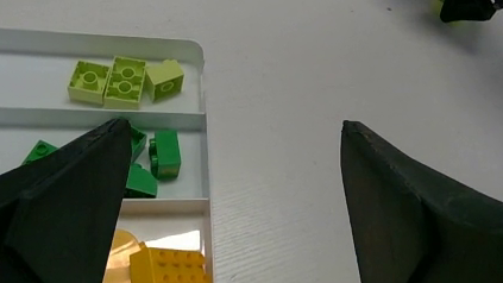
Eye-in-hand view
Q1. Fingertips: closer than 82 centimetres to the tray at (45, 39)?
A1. yes

